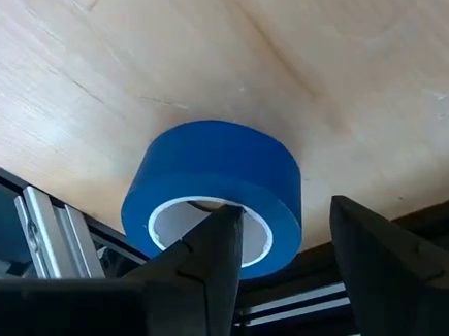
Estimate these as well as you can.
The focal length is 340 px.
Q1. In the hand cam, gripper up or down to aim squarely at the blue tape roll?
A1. Up.

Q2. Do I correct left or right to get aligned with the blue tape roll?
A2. Left.

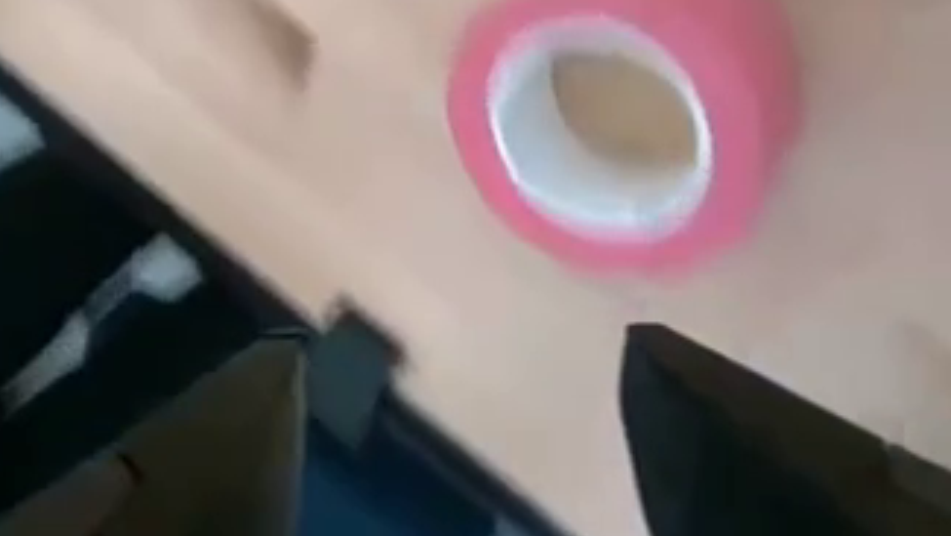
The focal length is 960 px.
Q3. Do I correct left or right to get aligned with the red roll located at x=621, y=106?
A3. Right.

